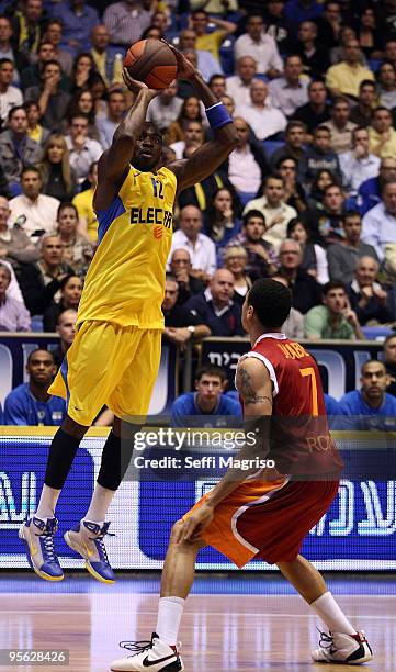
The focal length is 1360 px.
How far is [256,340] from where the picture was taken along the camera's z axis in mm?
7094

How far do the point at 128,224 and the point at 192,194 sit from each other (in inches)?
275

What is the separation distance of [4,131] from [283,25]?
5.36 meters

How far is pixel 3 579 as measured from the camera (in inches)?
415

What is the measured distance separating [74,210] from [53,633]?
20.5 feet

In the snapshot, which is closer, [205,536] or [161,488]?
[205,536]

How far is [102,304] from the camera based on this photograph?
25.8 feet

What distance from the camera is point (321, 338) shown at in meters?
12.8

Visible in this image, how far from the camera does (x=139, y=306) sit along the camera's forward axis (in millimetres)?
7914

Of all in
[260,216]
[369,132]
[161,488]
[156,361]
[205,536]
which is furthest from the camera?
[369,132]

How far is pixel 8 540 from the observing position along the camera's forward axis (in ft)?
35.1

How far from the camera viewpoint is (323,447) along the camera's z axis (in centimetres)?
713

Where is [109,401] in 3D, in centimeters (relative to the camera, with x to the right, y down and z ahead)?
(-53, 39, 805)

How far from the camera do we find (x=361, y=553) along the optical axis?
1100 centimetres

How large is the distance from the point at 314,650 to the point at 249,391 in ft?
5.39

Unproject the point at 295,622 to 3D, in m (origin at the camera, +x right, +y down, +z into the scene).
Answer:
(0.62, 1.82, 8.62)

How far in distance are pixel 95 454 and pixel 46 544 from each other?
109 inches

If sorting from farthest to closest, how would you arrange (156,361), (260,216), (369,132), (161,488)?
(369,132)
(260,216)
(161,488)
(156,361)

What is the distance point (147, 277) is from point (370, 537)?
4032mm

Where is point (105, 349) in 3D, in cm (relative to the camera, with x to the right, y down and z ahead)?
(-53, 8, 782)

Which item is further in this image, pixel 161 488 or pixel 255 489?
pixel 161 488

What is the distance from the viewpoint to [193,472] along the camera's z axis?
1085 cm
